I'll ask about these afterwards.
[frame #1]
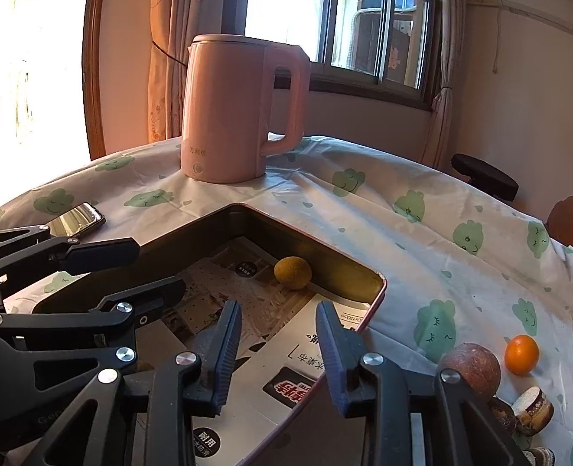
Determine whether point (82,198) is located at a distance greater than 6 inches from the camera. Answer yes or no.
Yes
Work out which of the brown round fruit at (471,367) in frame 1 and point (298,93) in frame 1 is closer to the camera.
The brown round fruit at (471,367) in frame 1
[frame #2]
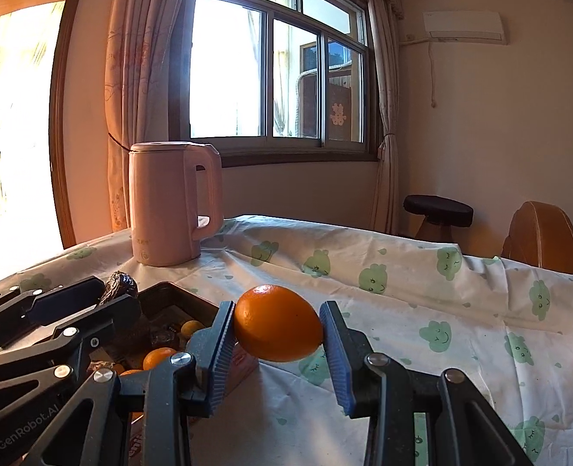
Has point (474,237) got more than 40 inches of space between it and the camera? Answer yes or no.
Yes
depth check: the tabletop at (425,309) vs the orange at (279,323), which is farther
The tabletop
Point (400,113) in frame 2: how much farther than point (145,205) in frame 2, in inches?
69.5 inches
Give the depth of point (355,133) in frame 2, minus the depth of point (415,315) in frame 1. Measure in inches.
77.3 inches
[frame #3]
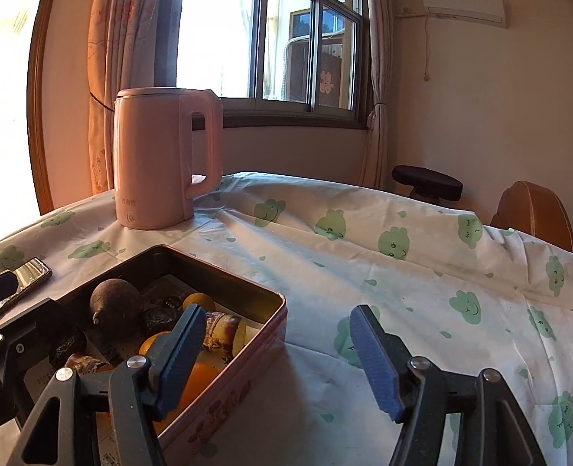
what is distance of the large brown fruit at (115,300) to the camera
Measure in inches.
6.6 inches
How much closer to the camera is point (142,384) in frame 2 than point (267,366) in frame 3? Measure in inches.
4.2 inches
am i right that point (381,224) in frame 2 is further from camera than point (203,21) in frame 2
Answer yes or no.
Yes
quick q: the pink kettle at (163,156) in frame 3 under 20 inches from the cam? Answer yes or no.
Yes
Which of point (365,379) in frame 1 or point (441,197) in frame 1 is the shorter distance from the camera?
Point (365,379) in frame 1
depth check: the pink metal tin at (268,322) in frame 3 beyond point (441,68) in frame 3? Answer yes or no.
No
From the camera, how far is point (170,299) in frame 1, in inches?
5.3 inches
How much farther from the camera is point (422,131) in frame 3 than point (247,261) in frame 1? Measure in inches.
73.3 inches
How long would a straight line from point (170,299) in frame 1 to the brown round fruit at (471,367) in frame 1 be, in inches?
7.2 inches
